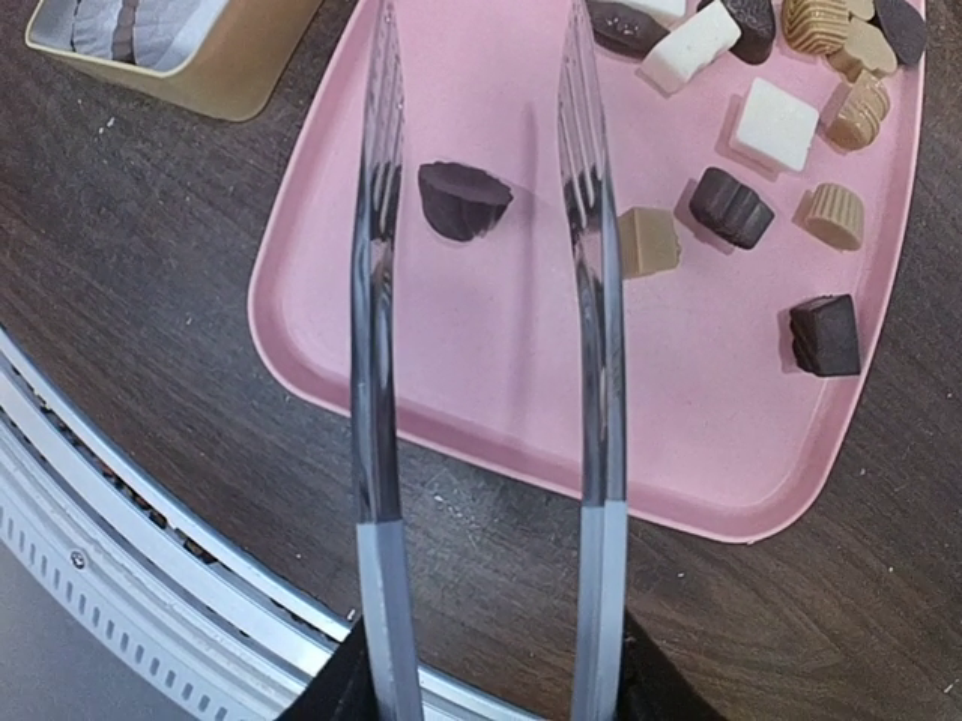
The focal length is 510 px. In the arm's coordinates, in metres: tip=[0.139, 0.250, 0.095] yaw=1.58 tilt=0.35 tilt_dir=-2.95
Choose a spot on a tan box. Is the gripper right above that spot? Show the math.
Tan box: at (226, 78)
Spot straight below the gripper: (512, 491)
Gap right in the picture ≈ -0.093 m
Gap up in the picture ≈ 0.147 m
Picture right, in the arm's axes = (cos(yaw), sin(yaw)) = (cos(1.58), sin(1.58)) = (-0.009, 1.000)
Picture up, in the arm's axes = (-sin(yaw), cos(yaw)) = (-1.000, -0.009)
Move = gap right * picture right + gap up * picture up = -0.093 * (-0.009, 1.000) + 0.147 * (-1.000, -0.009) = (-0.146, -0.094) m
Goal = tip + move = (0.139, 0.250) + (-0.146, -0.094) = (-0.007, 0.156) m
Distance to move = sqrt((-0.146)^2 + (-0.094)^2) = 0.174 m
Lined up (within 0.02 m)? 0.174 >= 0.02, so no
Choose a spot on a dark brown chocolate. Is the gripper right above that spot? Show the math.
Dark brown chocolate: at (726, 206)
Spot straight below the gripper: (512, 491)
Gap right in the picture ≈ 0.069 m
Gap up in the picture ≈ 0.095 m
Picture right, in the arm's axes = (cos(yaw), sin(yaw)) = (cos(1.58), sin(1.58)) = (-0.009, 1.000)
Picture up, in the arm's axes = (-sin(yaw), cos(yaw)) = (-1.000, -0.009)
Move = gap right * picture right + gap up * picture up = 0.069 * (-0.009, 1.000) + 0.095 * (-1.000, -0.009) = (-0.096, 0.068) m
Goal = tip + move = (0.139, 0.250) + (-0.096, 0.068) = (0.043, 0.318) m
Distance to move = sqrt((-0.096)^2 + 0.068^2) = 0.118 m
Lined up (within 0.02 m)? 0.118 >= 0.02, so no
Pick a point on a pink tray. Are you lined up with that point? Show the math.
Pink tray: at (737, 434)
Spot straight below the gripper: (512, 491)
Gap right in the picture ≈ 0.083 m
Gap up in the picture ≈ 0.018 m
Picture right, in the arm's axes = (cos(yaw), sin(yaw)) = (cos(1.58), sin(1.58)) = (-0.009, 1.000)
Picture up, in the arm's axes = (-sin(yaw), cos(yaw)) = (-1.000, -0.009)
Move = gap right * picture right + gap up * picture up = 0.083 * (-0.009, 1.000) + 0.018 * (-1.000, -0.009) = (-0.019, 0.083) m
Goal = tip + move = (0.139, 0.250) + (-0.019, 0.083) = (0.120, 0.333) m
Distance to move = sqrt((-0.019)^2 + 0.083^2) = 0.085 m
Lined up (within 0.02 m)? 0.085 >= 0.02, so no
